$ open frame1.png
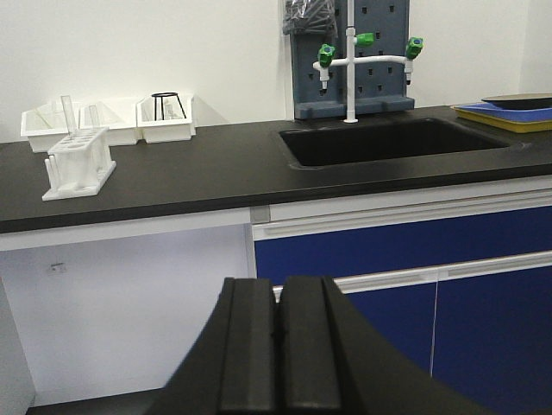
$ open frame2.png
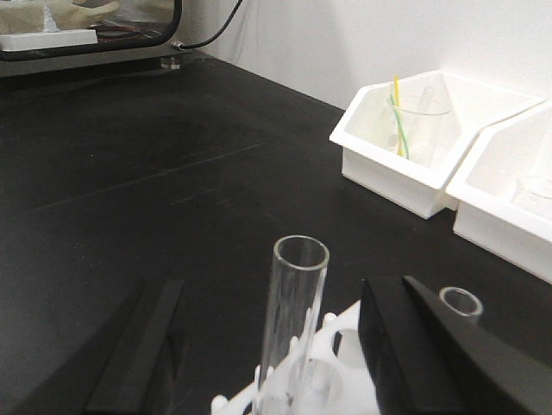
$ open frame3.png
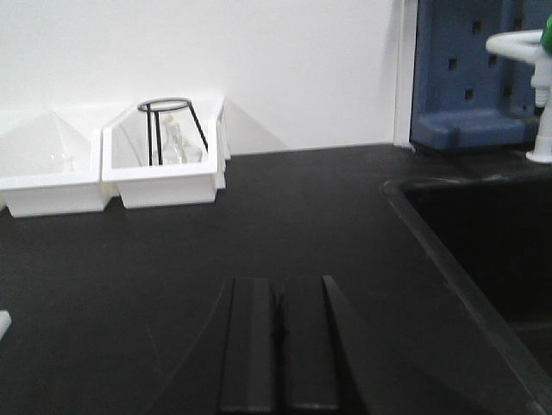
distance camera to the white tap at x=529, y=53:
48 cm
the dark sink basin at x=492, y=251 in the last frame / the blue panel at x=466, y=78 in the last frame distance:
30 cm
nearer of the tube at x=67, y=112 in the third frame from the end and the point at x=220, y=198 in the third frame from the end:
The point at x=220, y=198 in the third frame from the end
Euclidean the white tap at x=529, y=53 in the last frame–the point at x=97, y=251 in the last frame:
55 cm
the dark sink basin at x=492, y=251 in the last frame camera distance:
67 cm
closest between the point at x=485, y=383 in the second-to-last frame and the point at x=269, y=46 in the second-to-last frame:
The point at x=485, y=383 in the second-to-last frame
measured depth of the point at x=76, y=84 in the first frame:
140 cm
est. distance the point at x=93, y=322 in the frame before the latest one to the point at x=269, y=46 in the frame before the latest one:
73 cm
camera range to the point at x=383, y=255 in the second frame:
46 cm
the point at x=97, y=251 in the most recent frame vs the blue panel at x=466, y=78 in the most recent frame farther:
The blue panel at x=466, y=78 in the most recent frame
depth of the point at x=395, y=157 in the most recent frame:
74 cm
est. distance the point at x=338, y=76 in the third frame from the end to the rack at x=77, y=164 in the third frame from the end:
93 cm
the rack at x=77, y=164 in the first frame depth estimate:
86 cm
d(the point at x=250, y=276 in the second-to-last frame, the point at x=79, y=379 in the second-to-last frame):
34 cm
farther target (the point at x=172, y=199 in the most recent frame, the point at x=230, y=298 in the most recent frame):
The point at x=172, y=199 in the most recent frame
